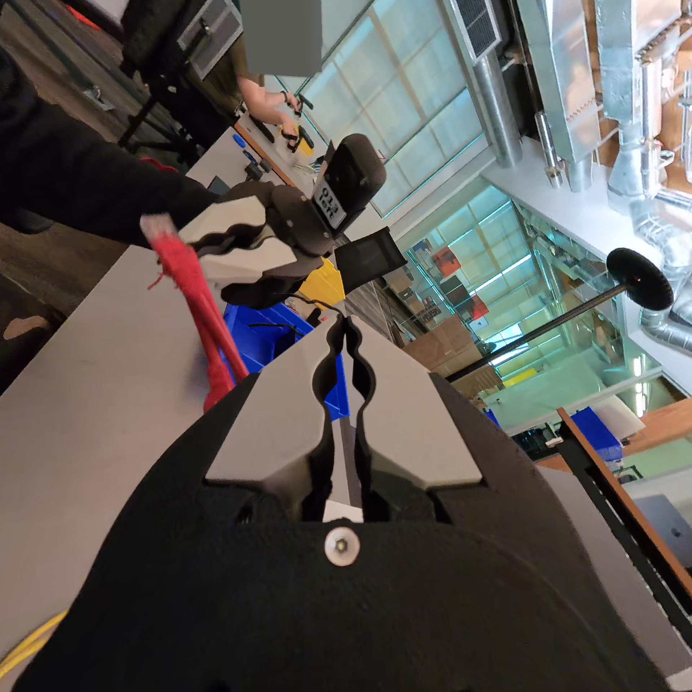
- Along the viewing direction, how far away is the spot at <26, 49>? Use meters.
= 1.61
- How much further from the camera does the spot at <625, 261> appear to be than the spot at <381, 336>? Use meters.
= 1.47
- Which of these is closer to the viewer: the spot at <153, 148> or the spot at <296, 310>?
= spot at <296, 310>
